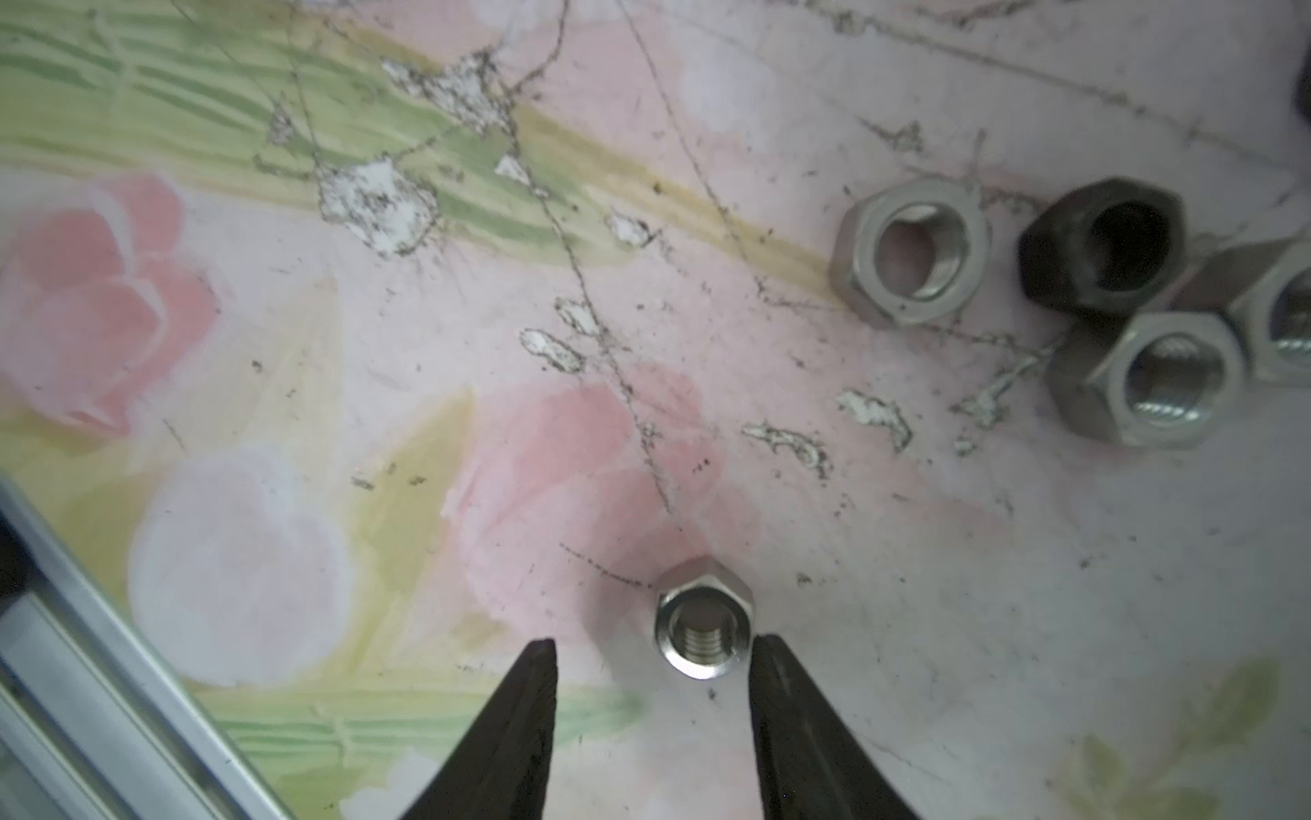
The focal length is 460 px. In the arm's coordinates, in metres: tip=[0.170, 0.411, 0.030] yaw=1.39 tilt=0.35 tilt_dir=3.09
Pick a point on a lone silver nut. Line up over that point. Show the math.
Lone silver nut: at (703, 617)
Going straight down, the gripper lands at: (653, 646)
Gap right in the picture ~ 0.011 m
Gap up in the picture ~ 0.005 m
Picture right, in the arm's axes = (cos(yaw), sin(yaw)) = (cos(1.39), sin(1.39)) = (0.180, 0.984)
Picture up, in the arm's axes = (-sin(yaw), cos(yaw)) = (-0.984, 0.180)
Move = gap right * picture right + gap up * picture up = 0.011 * (0.180, 0.984) + 0.005 * (-0.984, 0.180) = (-0.003, 0.012) m
Target = tip + move = (0.170, 0.411) + (-0.003, 0.012) = (0.167, 0.423) m
Distance to move = sqrt((-0.003)**2 + 0.012**2) = 0.012 m
Lined up before the move (within 0.02 m)? 0.012 < 0.02, so yes
